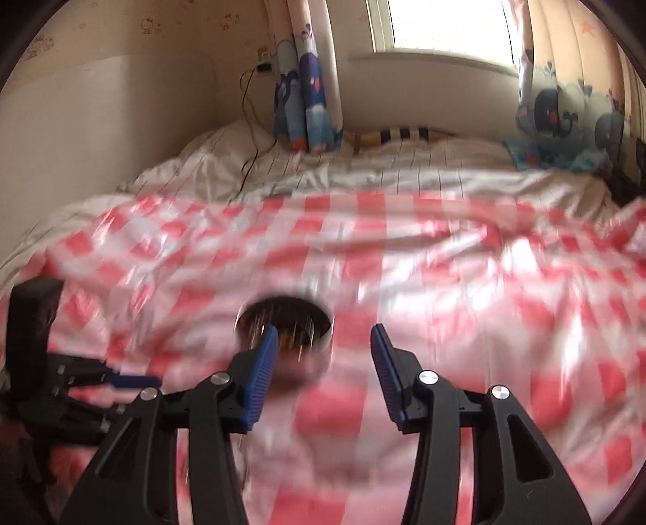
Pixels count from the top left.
What's the distance to the spot at pixel <269, 169> from the camera position, in inches? Return JSON.

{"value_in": 28.8}

What's the depth of the spot at pixel <225, 185> in this frame, in inches? Return JSON.

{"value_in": 27.6}

Depth-wise, which is further back, the spot at pixel <188, 290> or the spot at pixel <489, 310>? Return JSON.

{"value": "spot at pixel <188, 290>"}

Taking depth into account, what's the distance between the spot at pixel <405, 81> and the spot at pixel <300, 395>, in inches? Return JSON.

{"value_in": 41.2}

How much distance separates the camera from the spot at pixel <300, 395>, in inches? Return JSON.

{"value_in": 8.1}

Which of the spot at pixel <260, 96> and the spot at pixel <405, 81> is at the greater distance from the camera? Return JSON.

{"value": "spot at pixel <260, 96>"}

For the log: distance between the spot at pixel <260, 96> and the spot at pixel <225, 185>, in inches? Return JSON.

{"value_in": 19.9}

